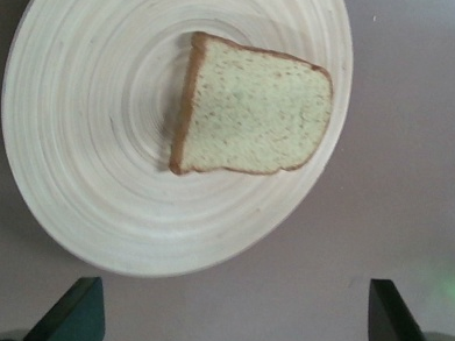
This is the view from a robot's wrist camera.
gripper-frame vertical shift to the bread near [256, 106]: up by 2.6 in
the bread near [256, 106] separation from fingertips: 9.9 in
